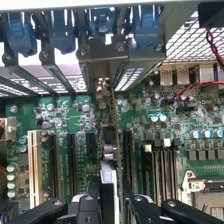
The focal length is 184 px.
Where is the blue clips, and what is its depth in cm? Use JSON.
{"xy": [21, 32], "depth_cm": 8.6}
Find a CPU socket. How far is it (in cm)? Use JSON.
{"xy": [211, 196], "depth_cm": 20.1}
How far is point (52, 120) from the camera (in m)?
0.208
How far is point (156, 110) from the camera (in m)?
0.207
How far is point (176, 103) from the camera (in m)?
0.206
